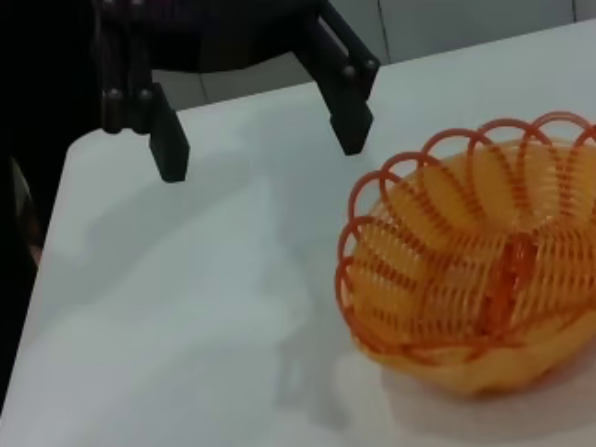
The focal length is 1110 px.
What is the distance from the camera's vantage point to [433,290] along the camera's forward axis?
522mm

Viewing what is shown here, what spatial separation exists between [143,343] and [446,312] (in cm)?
15.9

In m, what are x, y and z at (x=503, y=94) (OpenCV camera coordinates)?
(0.135, -0.085, 0.729)

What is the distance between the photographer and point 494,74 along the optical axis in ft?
2.49

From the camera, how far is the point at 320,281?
58.1cm

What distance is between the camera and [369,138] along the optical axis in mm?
712

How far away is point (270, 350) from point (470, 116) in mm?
250

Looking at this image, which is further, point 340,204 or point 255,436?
point 340,204

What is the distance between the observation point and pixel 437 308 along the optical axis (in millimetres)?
510

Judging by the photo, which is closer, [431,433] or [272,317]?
[431,433]

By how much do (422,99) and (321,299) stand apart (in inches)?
9.07

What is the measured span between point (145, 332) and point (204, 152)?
20.4 cm

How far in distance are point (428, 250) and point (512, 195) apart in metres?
0.05

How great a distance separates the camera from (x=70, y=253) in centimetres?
66.4

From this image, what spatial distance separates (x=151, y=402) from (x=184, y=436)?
0.03 metres

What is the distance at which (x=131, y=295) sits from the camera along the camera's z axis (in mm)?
608

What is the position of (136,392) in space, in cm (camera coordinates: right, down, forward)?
(-7.6, 8.0, 53.0)

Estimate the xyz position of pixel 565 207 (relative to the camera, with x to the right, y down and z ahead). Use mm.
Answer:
(133, -8, 545)

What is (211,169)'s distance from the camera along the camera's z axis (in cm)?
72.5

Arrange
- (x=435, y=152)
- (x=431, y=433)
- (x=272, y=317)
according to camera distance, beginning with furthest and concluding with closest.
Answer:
1. (x=435, y=152)
2. (x=272, y=317)
3. (x=431, y=433)

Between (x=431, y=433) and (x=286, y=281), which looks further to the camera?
(x=286, y=281)

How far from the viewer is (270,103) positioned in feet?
2.62

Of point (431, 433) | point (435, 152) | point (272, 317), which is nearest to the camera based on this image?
point (431, 433)
